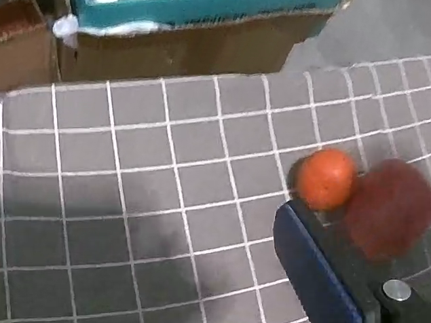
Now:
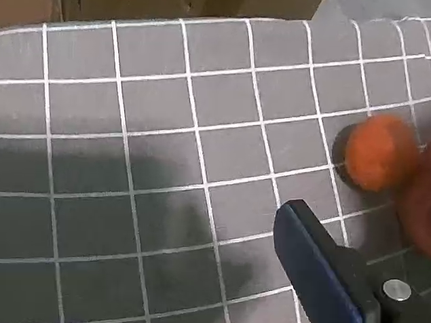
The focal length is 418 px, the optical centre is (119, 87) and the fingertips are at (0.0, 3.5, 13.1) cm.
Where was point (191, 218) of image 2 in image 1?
[172, 236]
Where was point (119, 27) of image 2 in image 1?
[113, 87]
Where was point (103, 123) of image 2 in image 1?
[102, 163]
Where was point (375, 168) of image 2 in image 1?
[324, 192]
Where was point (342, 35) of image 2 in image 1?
[297, 84]
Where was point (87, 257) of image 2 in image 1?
[91, 265]
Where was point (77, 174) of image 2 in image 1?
[82, 203]
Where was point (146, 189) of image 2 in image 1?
[136, 213]
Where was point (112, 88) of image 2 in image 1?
[108, 136]
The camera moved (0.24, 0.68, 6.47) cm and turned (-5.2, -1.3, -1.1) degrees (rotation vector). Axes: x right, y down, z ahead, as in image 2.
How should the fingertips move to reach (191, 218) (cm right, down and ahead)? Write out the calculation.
Match in image 1: (172, 236)
Lens distortion: too large to triangulate
Estimated depth ≈ 20.9 cm
Right of the camera ≈ 3.8 cm
Down from the camera ≈ 6.8 cm
From the fingertips = (right, down, depth) - fingertips = (3.8, 6.8, 20.9) - (0.0, 3.5, 13.1) = (3.8, 3.3, 7.8) cm
Is that point where the fingertips would close? no
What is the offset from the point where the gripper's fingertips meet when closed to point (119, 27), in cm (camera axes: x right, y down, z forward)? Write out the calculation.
Match in image 1: (113, 87)
Lens distortion: small
With the camera's turn undone = (113, 87) rotated by (5.2, 1.3, 1.1) degrees = (123, 49)
Shift in y = 49 - 27 = 22 px
Pixels from centre = 49 - 87 = -38 px
Depth = (focal length * move down - pixels from centre * move ahead) / shift = (418 * 0.68 - (-38) * 6.47) / 22 = (284.24 - (-245.86)) / 22 = 530.1 / 22 = 24.1 cm
Right of the camera = (x - centre x) * depth / focal length = (119 - 119) * 24.1 / 418 = 0.0 cm
Down from the camera = (y - centre y) * depth / focal length = (27 - 87) * 24.1 / 418 = -3.5 cm
From the fingertips = (right, down, depth) - fingertips = (0.0, -3.5, 24.1) - (0.0, 3.5, 13.1) = (0.0, -7.0, 11.0) cm
Is that point where the fingertips would close? no
